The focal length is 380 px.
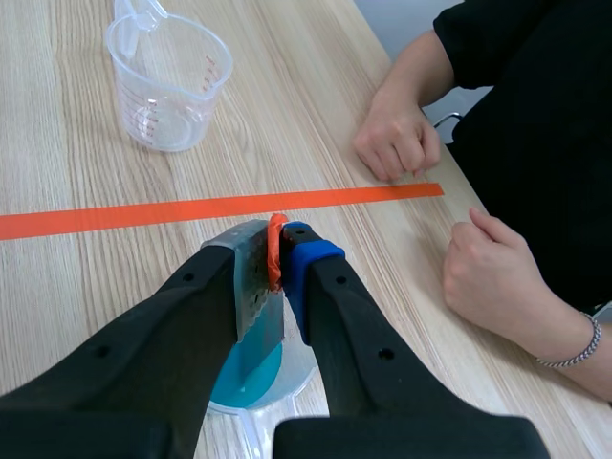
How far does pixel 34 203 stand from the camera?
0.27 metres

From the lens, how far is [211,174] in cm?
35.3

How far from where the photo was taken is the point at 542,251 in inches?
19.40

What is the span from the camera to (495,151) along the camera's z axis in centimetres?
52.1

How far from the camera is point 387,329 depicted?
0.07 m

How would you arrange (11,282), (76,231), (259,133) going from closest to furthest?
(11,282) < (76,231) < (259,133)

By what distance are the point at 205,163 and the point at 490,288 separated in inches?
11.62

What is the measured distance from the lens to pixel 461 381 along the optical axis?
1.142 feet

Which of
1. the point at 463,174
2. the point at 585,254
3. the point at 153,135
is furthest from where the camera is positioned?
the point at 463,174

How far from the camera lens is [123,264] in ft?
0.92

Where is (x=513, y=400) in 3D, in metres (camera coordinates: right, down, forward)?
(0.197, 0.169, 0.362)

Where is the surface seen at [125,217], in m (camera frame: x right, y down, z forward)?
(-0.149, -0.008, 0.297)

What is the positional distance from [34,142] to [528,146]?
0.54 m

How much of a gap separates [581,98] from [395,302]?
0.32 meters

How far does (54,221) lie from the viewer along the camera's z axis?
0.27m

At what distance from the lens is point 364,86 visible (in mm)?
545

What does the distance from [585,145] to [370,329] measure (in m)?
0.48

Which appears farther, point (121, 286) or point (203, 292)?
point (121, 286)

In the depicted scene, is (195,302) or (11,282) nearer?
(195,302)

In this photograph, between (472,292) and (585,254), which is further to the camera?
(585,254)

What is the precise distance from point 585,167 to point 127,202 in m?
0.49

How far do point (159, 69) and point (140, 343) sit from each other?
1.115 ft

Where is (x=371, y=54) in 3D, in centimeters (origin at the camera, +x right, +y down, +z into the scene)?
(9.7, -28.2, 60.4)
